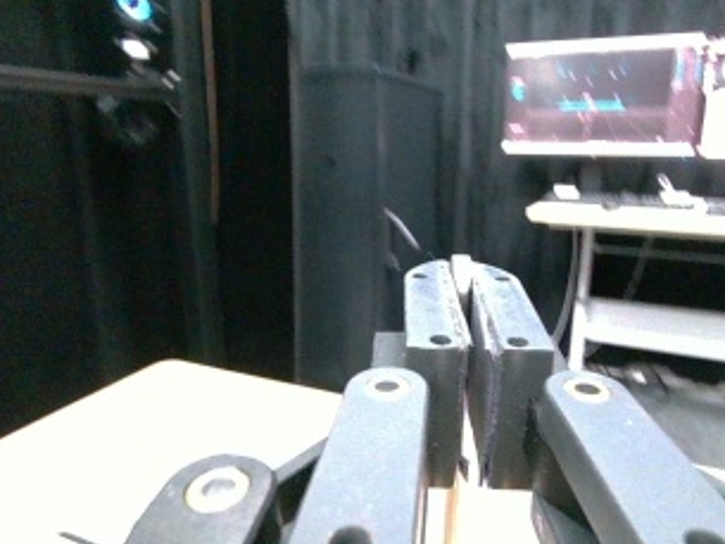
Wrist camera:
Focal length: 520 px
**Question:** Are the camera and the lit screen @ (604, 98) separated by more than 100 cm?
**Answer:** yes

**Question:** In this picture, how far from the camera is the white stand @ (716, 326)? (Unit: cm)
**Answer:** Estimated at 153.5 cm.

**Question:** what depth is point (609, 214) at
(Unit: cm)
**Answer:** Somewhere near 132.7 cm.

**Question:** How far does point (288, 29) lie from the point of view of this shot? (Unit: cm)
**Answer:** About 140.5 cm from the camera.

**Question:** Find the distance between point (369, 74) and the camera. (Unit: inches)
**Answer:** It's roughly 59.7 in from the lens.

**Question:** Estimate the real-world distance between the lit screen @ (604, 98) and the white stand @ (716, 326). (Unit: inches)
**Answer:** They're about 31.9 in apart.

